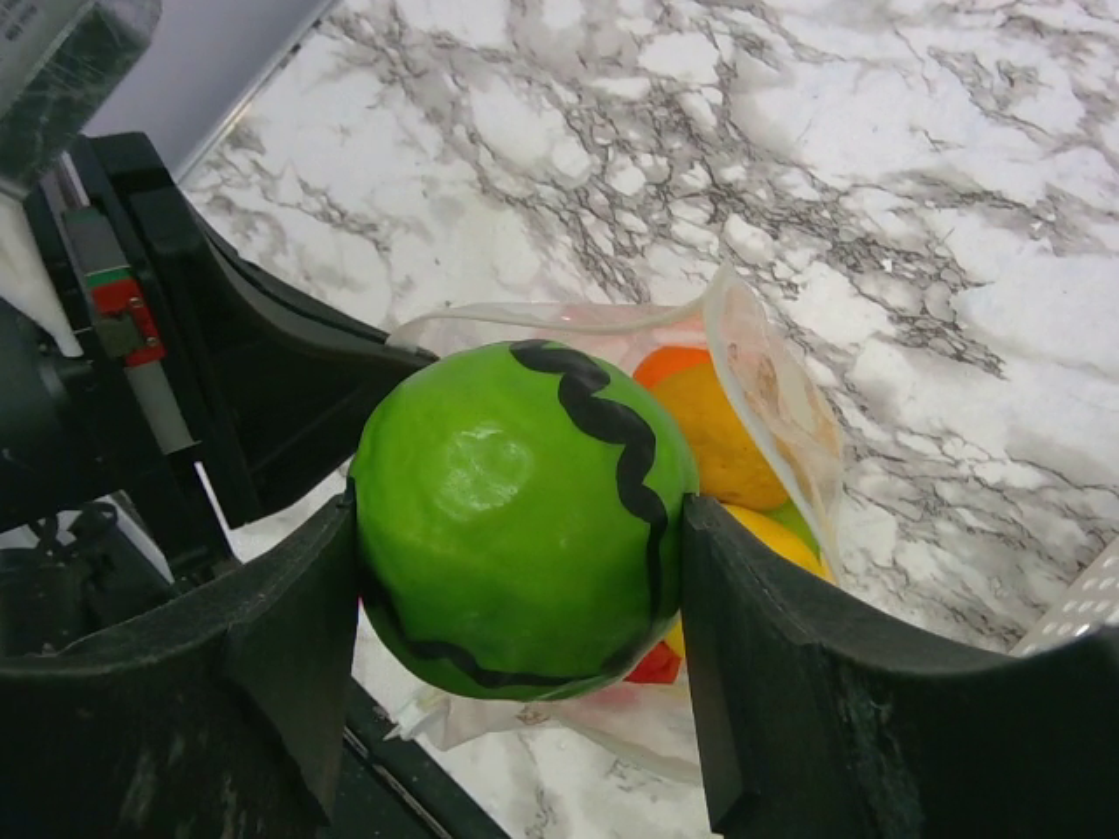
breadth of the green ball @ (521, 476): 61 mm
